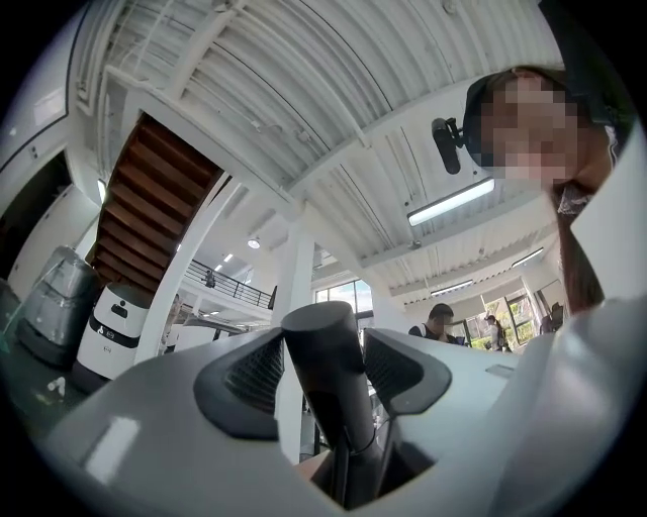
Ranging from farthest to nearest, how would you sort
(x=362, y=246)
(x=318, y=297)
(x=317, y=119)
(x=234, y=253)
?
(x=318, y=297)
(x=234, y=253)
(x=362, y=246)
(x=317, y=119)

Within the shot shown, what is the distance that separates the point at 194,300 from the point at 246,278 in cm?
269.2

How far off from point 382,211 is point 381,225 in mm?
265

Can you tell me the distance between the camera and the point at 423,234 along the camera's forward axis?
7.333 feet

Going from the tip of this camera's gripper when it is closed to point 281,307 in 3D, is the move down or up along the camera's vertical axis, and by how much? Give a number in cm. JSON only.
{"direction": "down", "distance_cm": 35.2}

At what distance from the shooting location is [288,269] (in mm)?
1361

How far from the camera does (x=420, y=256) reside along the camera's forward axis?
2742 mm

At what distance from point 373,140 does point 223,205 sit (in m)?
1.484

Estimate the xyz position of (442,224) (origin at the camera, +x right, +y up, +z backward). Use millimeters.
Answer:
(1896, 510, -2016)

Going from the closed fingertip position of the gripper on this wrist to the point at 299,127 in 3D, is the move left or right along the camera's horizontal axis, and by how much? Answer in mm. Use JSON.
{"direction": "left", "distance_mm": 216}

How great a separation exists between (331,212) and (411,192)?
1078 millimetres

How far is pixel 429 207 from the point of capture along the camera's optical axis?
4.763 feet

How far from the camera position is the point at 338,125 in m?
1.147

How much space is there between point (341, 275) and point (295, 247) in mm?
5685

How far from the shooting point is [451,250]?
250.6 centimetres

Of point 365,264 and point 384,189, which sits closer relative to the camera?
point 384,189

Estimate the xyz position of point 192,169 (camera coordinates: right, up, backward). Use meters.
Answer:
(-1.398, 0.952, -1.214)

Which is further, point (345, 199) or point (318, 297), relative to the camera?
point (318, 297)

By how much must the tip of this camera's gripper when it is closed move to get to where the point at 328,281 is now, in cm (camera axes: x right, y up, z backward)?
(29.3, -116.4, -741.4)

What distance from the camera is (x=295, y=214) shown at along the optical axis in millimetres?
1734

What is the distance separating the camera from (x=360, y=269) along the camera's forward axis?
108.38 inches

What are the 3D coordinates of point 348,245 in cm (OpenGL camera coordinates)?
(43.1, 18.2, -247.5)

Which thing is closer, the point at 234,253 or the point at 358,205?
the point at 358,205

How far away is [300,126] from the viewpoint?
3.812 feet

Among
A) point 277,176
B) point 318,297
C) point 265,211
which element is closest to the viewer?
point 277,176

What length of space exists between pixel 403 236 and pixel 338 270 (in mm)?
4693

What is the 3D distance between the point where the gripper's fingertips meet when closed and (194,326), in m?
1.363
